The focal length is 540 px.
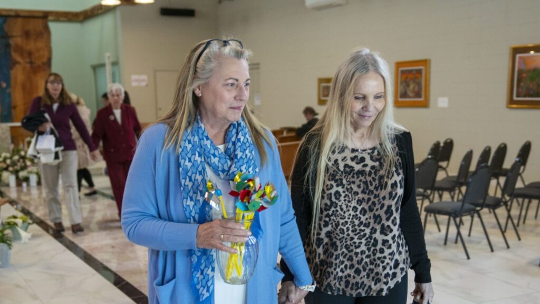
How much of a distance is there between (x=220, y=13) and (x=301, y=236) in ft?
44.8

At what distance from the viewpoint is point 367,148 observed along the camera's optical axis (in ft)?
6.59

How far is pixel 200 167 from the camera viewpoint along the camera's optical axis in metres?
1.60

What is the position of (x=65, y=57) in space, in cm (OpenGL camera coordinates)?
(-587, 272, -1558)

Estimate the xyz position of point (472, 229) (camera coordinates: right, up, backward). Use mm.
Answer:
(2260, -861, -6039)

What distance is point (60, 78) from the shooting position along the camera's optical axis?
5555 millimetres

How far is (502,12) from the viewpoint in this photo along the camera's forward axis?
25.6 feet

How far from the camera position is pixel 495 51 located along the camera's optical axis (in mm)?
7980

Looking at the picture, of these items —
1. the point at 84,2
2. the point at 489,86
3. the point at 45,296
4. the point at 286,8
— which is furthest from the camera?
the point at 84,2

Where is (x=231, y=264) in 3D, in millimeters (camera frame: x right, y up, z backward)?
(-114, -330, -1596)

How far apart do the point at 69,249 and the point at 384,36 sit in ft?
22.5

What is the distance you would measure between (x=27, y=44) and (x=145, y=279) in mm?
8302

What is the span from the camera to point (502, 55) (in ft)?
25.8

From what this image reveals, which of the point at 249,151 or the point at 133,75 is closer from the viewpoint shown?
the point at 249,151

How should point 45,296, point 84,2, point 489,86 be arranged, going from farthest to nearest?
point 84,2 > point 489,86 > point 45,296

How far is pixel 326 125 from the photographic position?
2010 millimetres

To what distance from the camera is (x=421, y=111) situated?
9.34m

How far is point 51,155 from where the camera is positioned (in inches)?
217

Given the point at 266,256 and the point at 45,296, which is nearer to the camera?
the point at 266,256

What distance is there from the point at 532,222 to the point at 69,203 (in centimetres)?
524

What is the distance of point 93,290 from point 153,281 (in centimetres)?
290

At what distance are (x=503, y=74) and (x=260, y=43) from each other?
6.86m

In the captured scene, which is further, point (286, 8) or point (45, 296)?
point (286, 8)
